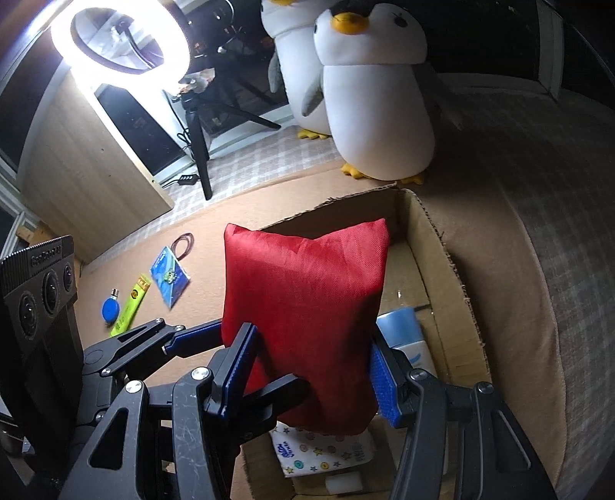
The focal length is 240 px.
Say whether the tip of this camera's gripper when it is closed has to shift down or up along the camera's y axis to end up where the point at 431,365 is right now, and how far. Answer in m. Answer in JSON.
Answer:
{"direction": "down", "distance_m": 0.035}

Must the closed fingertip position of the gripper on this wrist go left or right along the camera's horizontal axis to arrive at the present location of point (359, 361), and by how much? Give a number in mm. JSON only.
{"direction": "right", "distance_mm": 22}

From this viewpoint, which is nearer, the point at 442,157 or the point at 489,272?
the point at 489,272

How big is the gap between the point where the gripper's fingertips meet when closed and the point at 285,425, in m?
0.095

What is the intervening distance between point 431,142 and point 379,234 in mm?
166

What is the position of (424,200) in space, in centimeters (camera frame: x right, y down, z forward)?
(12.7, -7.3, 23.2)

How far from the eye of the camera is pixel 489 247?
7.30 inches

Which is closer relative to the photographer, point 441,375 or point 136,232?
point 441,375

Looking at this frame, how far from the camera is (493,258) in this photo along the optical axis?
0.180 metres

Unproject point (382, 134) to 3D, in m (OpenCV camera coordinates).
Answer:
(0.067, -0.122, 0.187)

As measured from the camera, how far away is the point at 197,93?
0.898 ft

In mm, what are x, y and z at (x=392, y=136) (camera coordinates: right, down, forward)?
(77, -120, 185)

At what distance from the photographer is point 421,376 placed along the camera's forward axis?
7.2 centimetres

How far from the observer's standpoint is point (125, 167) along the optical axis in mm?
327

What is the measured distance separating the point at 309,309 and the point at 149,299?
13.98 inches

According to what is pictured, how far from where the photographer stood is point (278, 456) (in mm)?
146

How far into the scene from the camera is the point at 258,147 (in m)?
0.399

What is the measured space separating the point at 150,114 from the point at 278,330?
47.4 cm

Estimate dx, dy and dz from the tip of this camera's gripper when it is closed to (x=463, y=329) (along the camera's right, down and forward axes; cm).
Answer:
(10.3, 0.6, 0.2)

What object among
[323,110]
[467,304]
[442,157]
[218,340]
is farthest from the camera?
[323,110]

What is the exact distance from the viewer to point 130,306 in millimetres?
334

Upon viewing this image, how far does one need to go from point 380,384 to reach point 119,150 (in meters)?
0.508

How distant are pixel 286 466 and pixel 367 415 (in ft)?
0.323

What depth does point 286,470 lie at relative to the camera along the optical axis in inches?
5.42

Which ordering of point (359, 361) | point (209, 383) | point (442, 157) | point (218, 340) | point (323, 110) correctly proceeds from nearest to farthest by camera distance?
point (209, 383)
point (359, 361)
point (218, 340)
point (442, 157)
point (323, 110)

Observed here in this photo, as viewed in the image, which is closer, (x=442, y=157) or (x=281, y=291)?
(x=281, y=291)

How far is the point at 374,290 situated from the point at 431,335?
0.120 meters
